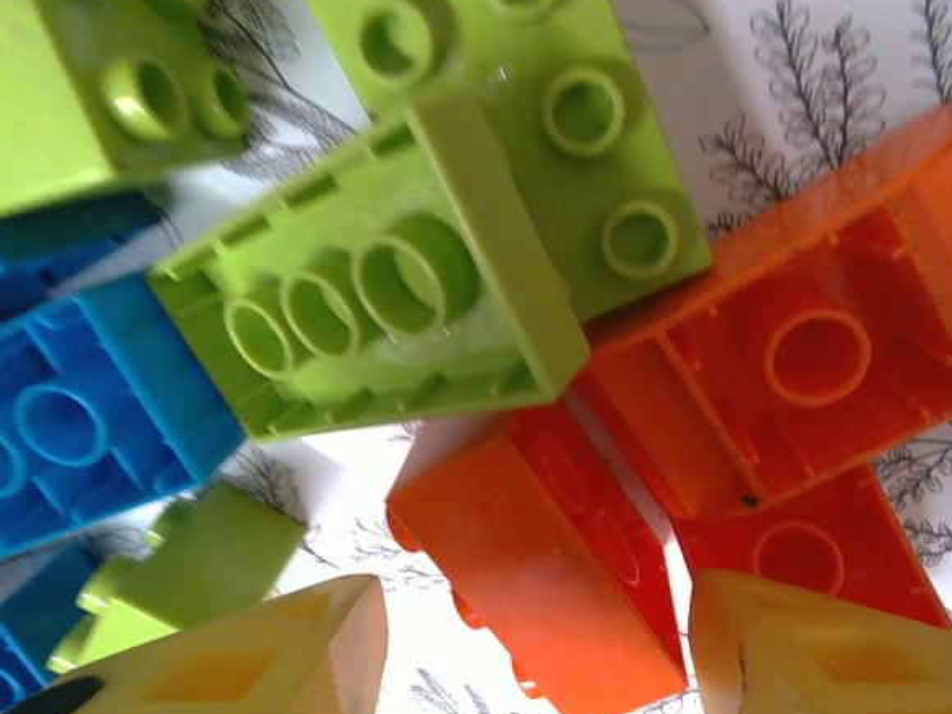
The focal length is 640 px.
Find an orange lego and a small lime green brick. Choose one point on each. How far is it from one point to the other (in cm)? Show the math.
Orange lego: pixel (874, 307), depth ≈ 8.6 cm
Small lime green brick: pixel (384, 291), depth ≈ 7.4 cm
Offset in the image plane ≈ 6.3 cm
Depth offset = 8.6 − 7.4 = 1.2 cm
Straight-line distance = √(offset in the image plane² + depth offset²) = √(6.3² + 1.2²) = 6.4 cm
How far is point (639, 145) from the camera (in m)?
0.075
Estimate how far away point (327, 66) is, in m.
0.093
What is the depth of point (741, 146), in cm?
9.3
